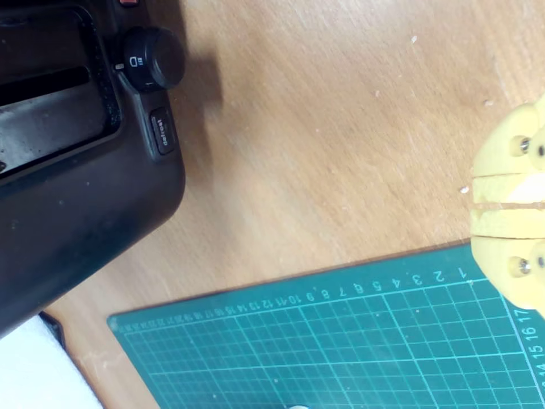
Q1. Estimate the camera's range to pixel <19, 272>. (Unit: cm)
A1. 19.9 centimeters.

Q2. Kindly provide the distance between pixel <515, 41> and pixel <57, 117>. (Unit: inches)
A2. 9.4 inches.

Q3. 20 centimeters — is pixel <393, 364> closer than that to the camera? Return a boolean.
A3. False

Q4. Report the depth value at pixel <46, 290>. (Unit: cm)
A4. 22.0 centimeters.

